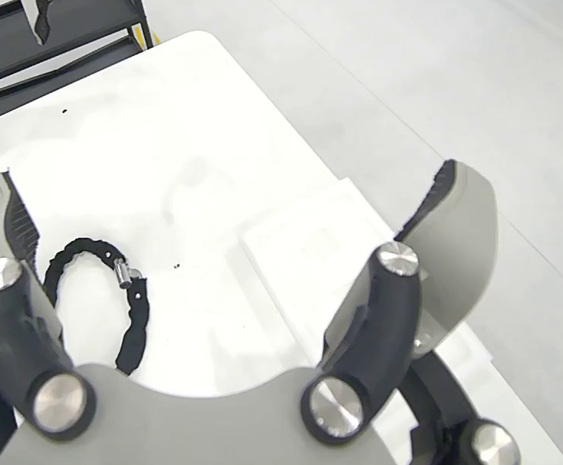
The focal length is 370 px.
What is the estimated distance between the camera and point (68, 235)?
1.881ft

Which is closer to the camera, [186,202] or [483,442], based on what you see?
[483,442]

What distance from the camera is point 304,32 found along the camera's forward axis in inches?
60.12

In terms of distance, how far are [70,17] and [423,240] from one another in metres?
1.34

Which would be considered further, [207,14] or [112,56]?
[207,14]

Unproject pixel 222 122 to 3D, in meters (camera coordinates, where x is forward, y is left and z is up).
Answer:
(0.665, 0.112, 0.205)

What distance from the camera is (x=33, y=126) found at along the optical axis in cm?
62.6

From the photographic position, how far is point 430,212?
93 mm

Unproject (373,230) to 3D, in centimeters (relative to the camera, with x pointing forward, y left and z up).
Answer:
(58.7, -13.3, 0.4)

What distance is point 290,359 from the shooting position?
21.96 inches

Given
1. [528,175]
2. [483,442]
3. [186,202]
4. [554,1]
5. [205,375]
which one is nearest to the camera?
[483,442]

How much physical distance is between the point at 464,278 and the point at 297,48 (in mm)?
1613

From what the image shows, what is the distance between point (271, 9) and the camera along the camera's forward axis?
156.4cm

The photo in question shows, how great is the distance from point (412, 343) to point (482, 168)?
4.855ft

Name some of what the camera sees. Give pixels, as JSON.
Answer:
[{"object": "black shelf cart", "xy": [40, 52]}]

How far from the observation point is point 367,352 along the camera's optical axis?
77mm

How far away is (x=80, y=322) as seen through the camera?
1.765 feet

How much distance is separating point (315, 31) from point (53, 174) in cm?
135.2
